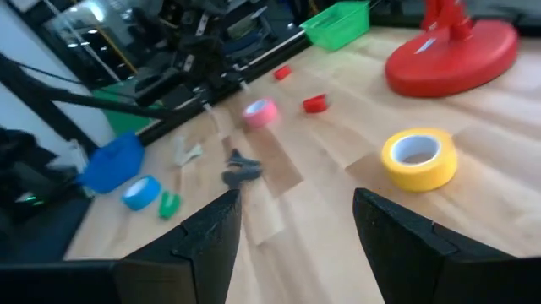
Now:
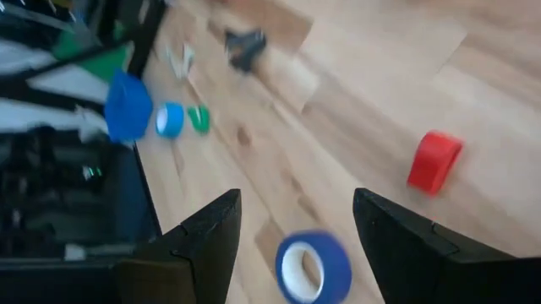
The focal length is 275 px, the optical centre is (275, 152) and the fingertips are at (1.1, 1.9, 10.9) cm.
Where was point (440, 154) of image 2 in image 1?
out of view
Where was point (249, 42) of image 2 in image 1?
[247, 168]
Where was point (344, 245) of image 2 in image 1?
out of view
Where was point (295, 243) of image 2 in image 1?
out of view
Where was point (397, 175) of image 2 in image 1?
out of view
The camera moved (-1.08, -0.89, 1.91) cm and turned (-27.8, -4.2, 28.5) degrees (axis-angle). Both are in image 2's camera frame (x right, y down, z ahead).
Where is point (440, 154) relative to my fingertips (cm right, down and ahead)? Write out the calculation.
In image 1: out of view, so can't triangulate
Depth by eye ≈ 16.2 cm
Right of the camera = (x - centre x) * depth / focal length = (440 - 275) * 16.2 / 275 = 9.7 cm
Down from the camera = (y - centre y) * depth / focal length = (154 - 152) * 16.2 / 275 = 0.1 cm
Offset = (right, down, depth) - fingertips = (9.7, 0.1, 16.2) - (1.1, 1.9, 10.9) = (8.6, -1.8, 5.3) cm
Between the fingers? no
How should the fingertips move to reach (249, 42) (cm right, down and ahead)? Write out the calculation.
In image 1: (247, 168)
Lens distortion: small
Corrected for the turn = (247, 168) rotated by (27.8, 4.2, -28.5) degrees = (242, 41)
Parallax in x = 242 - 249 = -7 px, too small to triangulate
Depth by eye ≈ 32.7 cm
Right of the camera = (x - centre x) * depth / focal length = (249 - 275) * 32.7 / 275 = -3.1 cm
Down from the camera = (y - centre y) * depth / focal length = (42 - 152) * 32.7 / 275 = -13.1 cm
Offset = (right, down, depth) - fingertips = (-3.1, -13.1, 32.7) - (1.1, 1.9, 10.9) = (-4.2, -15.0, 21.8) cm
Between the fingers? no
